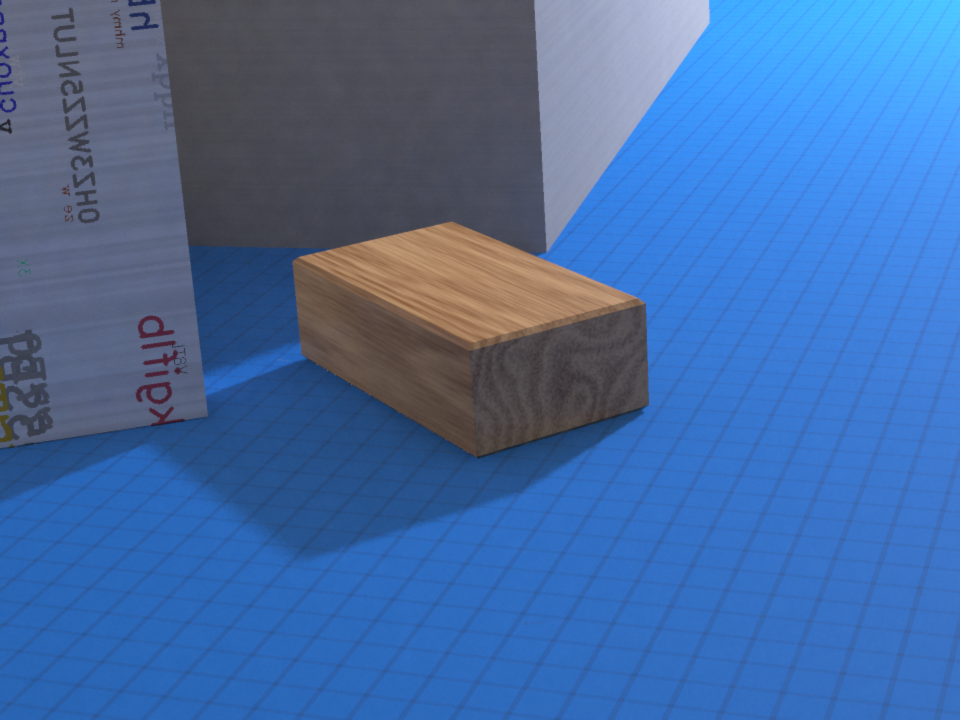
Question: I want to know how far the surface at (619, 91) is from the camera.
Options: 472 millimetres | 809 millimetres
Answer: 809 millimetres

Question: Looking at this photo, is the surface at (568, 138) or the block at (473, 336) farther from where the picture was taken?
Options: the block at (473, 336) | the surface at (568, 138)
Answer: the surface at (568, 138)

Question: Please determine whether the surface at (209, 373) is closer to the camera than the surface at (925, 6).
Options: Yes | No
Answer: Yes

Question: what is distance between the surface at (70, 239) and the block at (473, 336)
Options: 27 millimetres | 113 millimetres | 55 millimetres | 230 millimetres
Answer: 113 millimetres

Question: Depth estimate for the surface at (284, 149), please.
Options: 183 millimetres | 698 millimetres | 358 millimetres | 94 millimetres
Answer: 698 millimetres

Question: How far off is the surface at (248, 138) from the surface at (209, 373)?
Options: 34 millimetres | 134 millimetres | 266 millimetres | 67 millimetres
Answer: 134 millimetres

Question: Say the depth of the surface at (70, 239).
Options: 1858 millimetres | 3469 millimetres | 995 millimetres | 533 millimetres
Answer: 533 millimetres

